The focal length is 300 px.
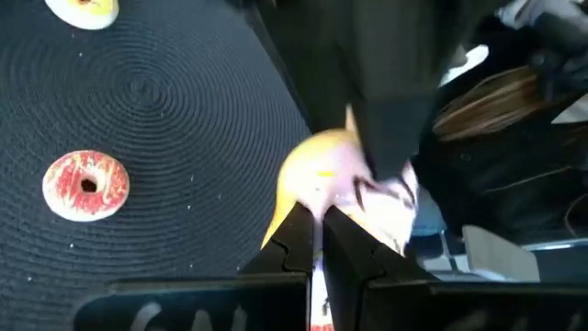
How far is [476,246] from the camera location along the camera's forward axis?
1.805 feet

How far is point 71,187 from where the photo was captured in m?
0.20

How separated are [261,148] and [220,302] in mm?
303

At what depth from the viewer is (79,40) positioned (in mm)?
265

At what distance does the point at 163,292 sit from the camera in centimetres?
3.4

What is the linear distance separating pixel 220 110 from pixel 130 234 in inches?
5.99

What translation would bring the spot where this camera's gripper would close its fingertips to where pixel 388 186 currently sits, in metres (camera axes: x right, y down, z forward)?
(0.027, -0.012, 0.009)

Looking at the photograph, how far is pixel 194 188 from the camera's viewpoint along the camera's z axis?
27.8 centimetres

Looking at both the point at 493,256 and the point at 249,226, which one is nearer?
the point at 249,226

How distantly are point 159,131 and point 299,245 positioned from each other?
24.7 centimetres

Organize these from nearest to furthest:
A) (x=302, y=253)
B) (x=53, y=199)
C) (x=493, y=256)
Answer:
(x=302, y=253) < (x=53, y=199) < (x=493, y=256)

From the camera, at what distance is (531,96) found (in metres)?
0.60

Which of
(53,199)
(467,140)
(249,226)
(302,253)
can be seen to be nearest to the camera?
(302,253)

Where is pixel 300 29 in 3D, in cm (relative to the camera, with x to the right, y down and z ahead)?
(0.2, -4.5, 9.7)

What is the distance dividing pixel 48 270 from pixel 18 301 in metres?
0.02

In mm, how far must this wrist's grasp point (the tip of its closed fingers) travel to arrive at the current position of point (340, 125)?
36

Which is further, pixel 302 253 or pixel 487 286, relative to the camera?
pixel 302 253

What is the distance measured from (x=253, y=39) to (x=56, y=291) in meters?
0.33

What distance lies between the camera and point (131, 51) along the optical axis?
0.950 ft

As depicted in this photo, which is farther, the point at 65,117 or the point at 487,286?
the point at 65,117

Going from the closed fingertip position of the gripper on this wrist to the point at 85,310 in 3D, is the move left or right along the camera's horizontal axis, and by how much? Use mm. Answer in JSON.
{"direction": "left", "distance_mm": 35}

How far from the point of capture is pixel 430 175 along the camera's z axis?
0.78 meters

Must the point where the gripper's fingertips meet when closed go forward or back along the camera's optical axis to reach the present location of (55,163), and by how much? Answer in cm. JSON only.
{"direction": "forward", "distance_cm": 9.4}

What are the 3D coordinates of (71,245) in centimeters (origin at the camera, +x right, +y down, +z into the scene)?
(-16.3, 5.6, 21.3)

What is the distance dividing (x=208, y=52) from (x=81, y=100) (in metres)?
0.14

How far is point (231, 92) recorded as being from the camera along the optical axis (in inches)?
13.36

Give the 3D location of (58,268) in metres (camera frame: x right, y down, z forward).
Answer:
(-0.166, 0.070, 0.205)
